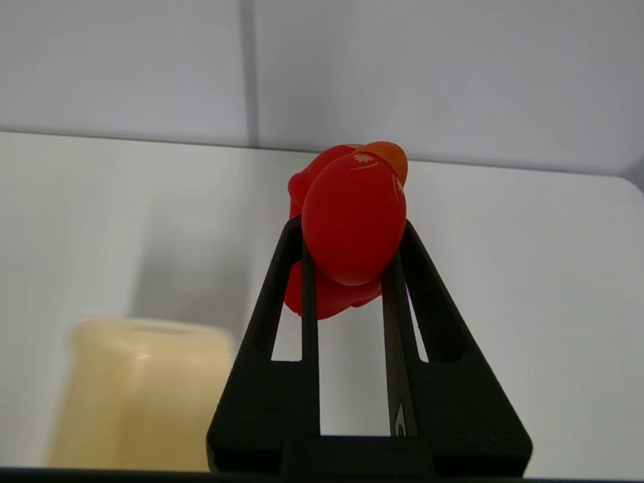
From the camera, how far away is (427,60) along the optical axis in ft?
1.225

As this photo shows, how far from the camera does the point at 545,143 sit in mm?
479

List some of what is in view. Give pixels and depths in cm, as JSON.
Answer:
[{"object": "bin", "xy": [141, 392], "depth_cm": 33.7}, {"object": "duck", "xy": [352, 225], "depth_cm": 10.9}]

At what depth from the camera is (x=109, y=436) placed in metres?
0.311

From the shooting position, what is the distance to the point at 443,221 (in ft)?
1.510

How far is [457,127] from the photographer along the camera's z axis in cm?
45.3

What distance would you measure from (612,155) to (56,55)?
578mm

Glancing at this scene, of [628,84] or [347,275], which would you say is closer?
[347,275]

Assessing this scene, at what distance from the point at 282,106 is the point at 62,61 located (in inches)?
7.83

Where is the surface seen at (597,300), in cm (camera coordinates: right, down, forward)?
(27.7, 5.9, 44.6)

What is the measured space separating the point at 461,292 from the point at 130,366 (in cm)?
30.6

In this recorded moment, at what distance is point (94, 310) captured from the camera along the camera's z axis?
370 mm

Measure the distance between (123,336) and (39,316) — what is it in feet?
0.466

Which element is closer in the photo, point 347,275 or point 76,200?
point 347,275

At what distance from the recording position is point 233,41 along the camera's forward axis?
353 mm

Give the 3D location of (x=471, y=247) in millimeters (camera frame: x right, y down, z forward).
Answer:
(153, 6, 452)

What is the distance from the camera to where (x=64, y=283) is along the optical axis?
0.377 meters

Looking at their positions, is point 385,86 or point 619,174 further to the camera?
point 619,174
